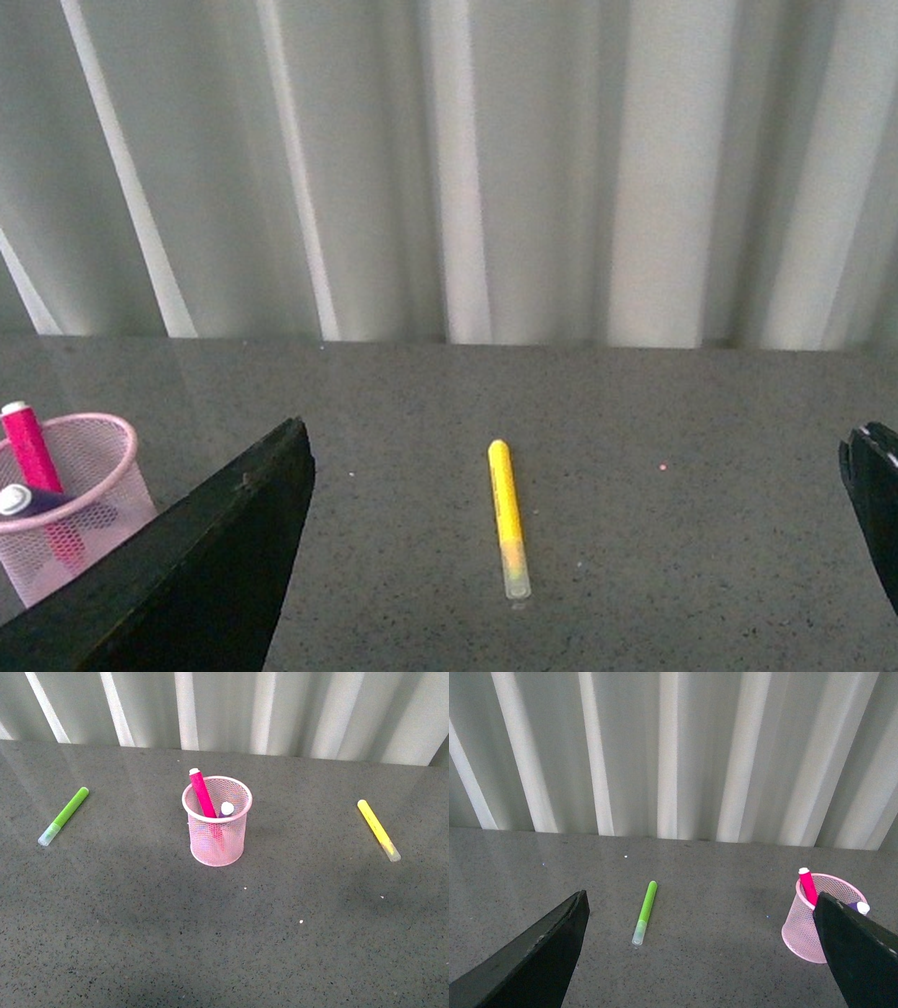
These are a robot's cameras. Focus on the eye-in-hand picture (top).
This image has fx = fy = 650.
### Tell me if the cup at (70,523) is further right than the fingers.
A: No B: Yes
A

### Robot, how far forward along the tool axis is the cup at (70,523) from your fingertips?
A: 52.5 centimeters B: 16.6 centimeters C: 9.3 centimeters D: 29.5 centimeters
B

